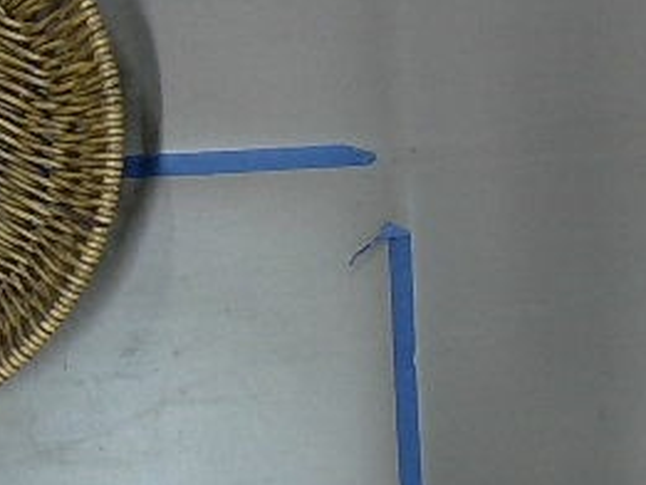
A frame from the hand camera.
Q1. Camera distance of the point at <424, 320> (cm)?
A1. That's 50.5 centimetres.

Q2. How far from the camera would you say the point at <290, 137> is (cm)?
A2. The camera is 50.9 centimetres from the point at <290, 137>.

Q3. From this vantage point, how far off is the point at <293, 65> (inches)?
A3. Approximately 20.1 inches.

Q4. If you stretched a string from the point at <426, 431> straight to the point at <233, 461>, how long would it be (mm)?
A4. Just about 86 millimetres.

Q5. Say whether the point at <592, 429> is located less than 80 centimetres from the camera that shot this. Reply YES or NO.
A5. YES

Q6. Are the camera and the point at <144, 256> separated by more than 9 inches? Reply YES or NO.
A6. YES

